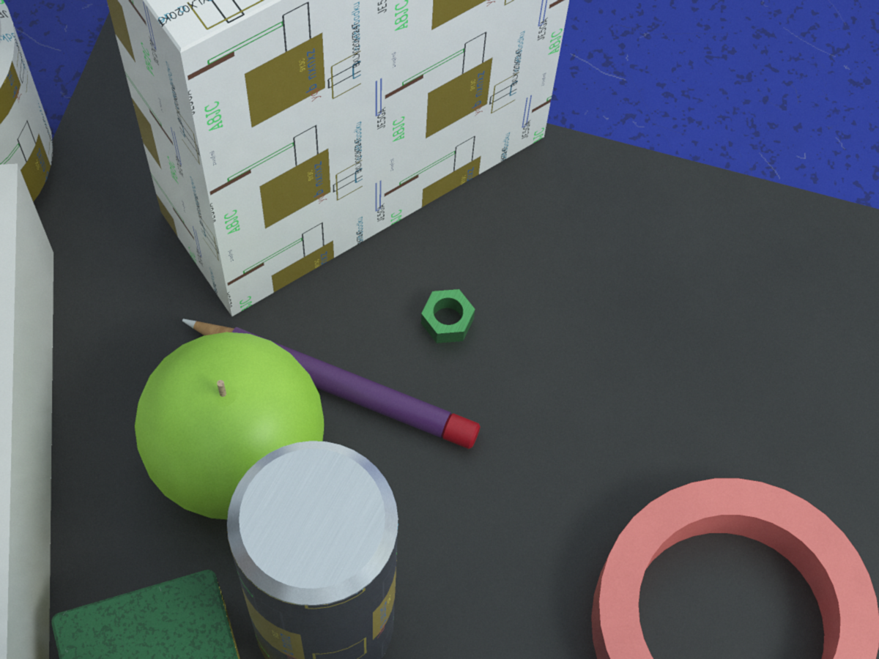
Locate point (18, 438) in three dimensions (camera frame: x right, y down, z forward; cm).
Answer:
(-15.1, 3.9, 57.7)

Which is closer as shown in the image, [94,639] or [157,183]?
[94,639]

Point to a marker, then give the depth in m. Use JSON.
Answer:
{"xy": [373, 395], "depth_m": 0.645}

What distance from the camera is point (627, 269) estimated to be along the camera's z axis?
0.685m

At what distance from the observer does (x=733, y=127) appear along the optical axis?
71.7 cm

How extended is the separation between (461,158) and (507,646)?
203 mm

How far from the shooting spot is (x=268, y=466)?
1.646 feet

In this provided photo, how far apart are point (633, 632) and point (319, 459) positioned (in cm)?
16.0

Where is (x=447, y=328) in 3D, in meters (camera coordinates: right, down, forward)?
(0.003, 0.000, 0.659)

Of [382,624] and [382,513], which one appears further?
[382,624]

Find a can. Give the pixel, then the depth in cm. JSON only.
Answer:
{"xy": [316, 553], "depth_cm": 49.1}

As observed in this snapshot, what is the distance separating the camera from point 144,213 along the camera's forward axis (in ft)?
2.255

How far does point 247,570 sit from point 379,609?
0.062m

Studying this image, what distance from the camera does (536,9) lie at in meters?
0.607

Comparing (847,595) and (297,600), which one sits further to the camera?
(847,595)

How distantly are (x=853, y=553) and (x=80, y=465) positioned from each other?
304mm

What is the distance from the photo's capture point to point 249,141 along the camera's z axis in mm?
560

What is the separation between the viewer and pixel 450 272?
681mm

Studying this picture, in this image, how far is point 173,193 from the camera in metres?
0.635
